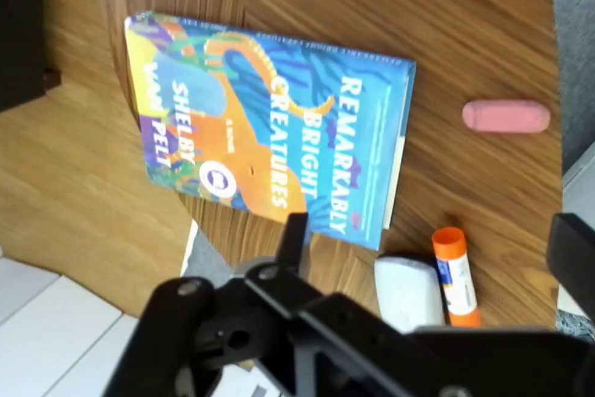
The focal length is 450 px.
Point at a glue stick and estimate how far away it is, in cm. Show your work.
Position in the image: (449, 241)
Opposite edges: (440, 281), (470, 275)
Size in the image = √((470 - 440)² + (281 - 275)²) = 31 px
Physical size ≈ 2.6 cm
Distance from the camera = focal length × physical size / size in the image = 450 × 2.6 / 31 = 37.7 cm
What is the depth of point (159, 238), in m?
1.838
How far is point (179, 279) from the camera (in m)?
0.107
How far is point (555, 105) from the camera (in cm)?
30.1
